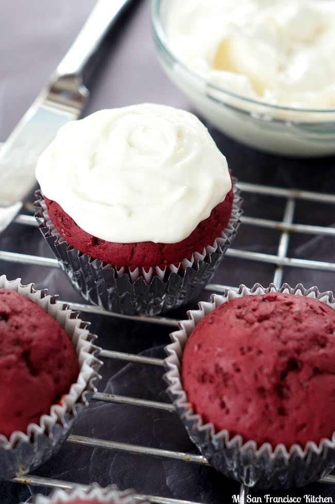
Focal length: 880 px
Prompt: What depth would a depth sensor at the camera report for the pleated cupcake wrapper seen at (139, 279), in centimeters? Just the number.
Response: 29.6

